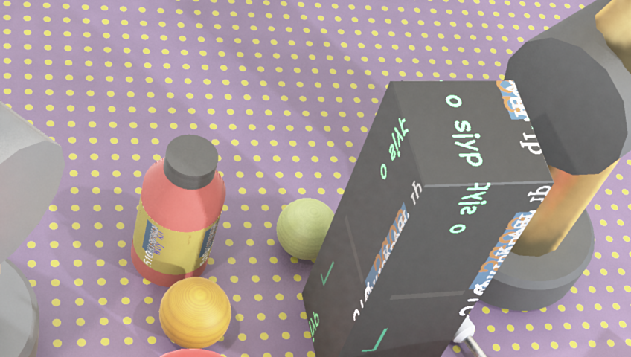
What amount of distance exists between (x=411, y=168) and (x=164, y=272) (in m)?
0.214

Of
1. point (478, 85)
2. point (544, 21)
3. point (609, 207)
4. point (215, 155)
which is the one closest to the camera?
point (478, 85)

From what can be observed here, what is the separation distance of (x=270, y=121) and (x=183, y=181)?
181mm

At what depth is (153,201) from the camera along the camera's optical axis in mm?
652

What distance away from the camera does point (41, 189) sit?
52.4cm

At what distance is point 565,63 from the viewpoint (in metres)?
0.612

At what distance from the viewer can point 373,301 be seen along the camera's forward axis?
0.612 m

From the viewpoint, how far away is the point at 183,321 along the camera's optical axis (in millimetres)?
655

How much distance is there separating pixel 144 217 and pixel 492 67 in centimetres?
35.0

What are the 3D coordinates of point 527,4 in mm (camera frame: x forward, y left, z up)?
(950, -178, 146)

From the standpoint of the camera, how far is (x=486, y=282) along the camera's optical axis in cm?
62.0

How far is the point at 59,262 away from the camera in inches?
27.59

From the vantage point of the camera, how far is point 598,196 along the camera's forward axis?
837 mm

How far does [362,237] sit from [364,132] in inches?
8.71

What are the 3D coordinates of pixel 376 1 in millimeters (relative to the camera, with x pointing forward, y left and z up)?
(910, -49, 142)

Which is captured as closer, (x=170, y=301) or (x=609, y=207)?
(x=170, y=301)

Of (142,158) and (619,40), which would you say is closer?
(619,40)
